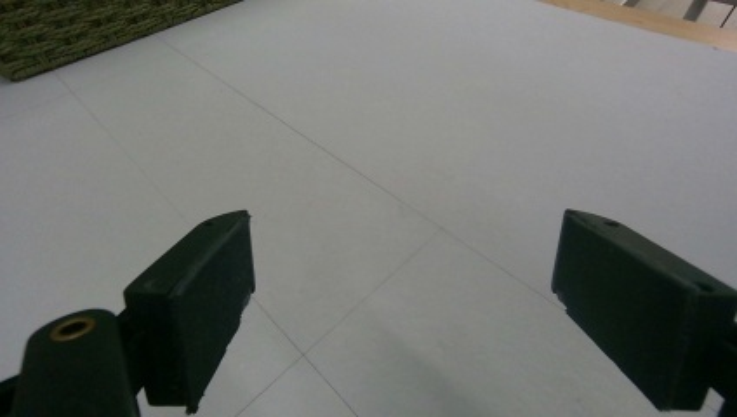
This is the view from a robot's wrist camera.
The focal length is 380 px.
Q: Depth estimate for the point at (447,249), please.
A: 19.2 cm
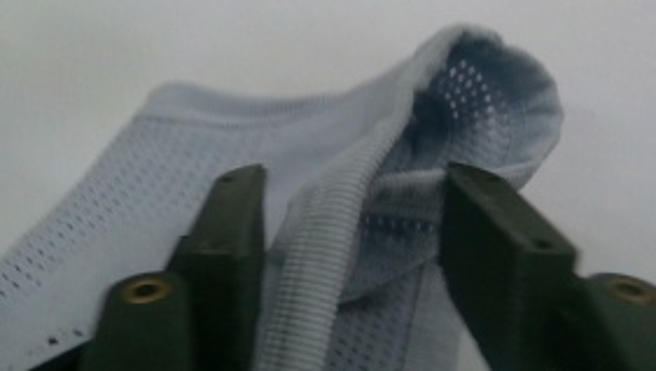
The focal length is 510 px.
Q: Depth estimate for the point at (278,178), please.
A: 16.9 cm
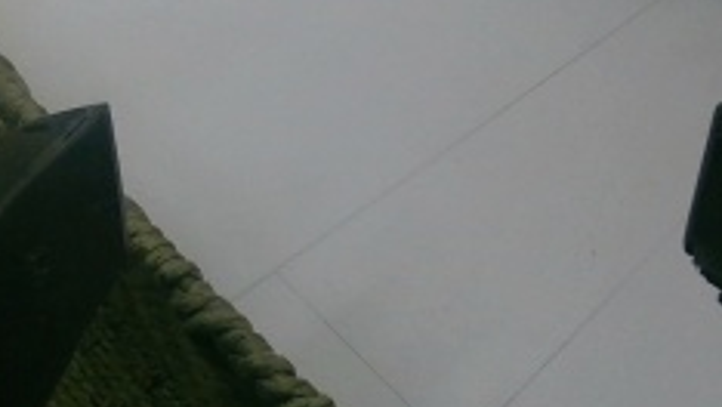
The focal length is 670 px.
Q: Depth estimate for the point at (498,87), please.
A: 32.3 cm
